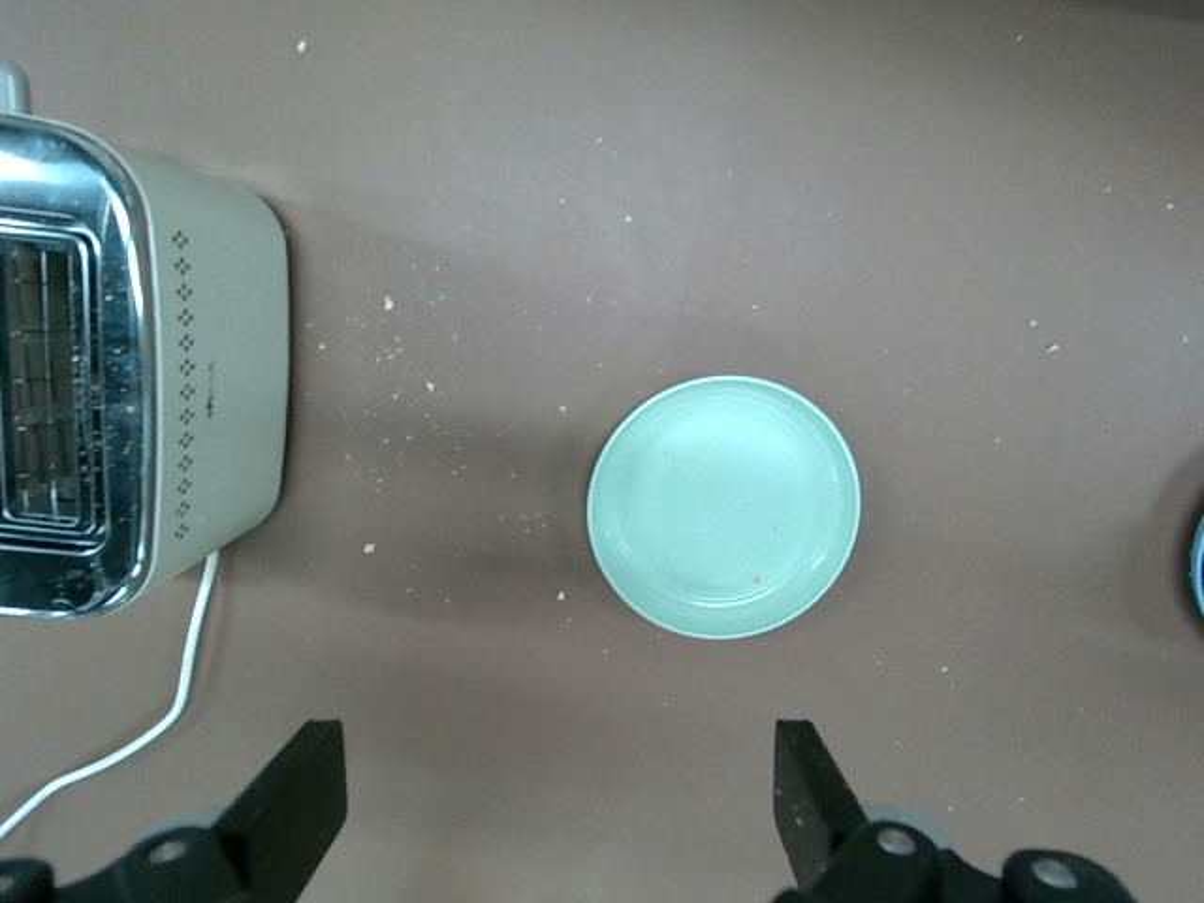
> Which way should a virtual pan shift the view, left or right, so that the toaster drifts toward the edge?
right
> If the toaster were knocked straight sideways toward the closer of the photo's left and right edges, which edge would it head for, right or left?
left
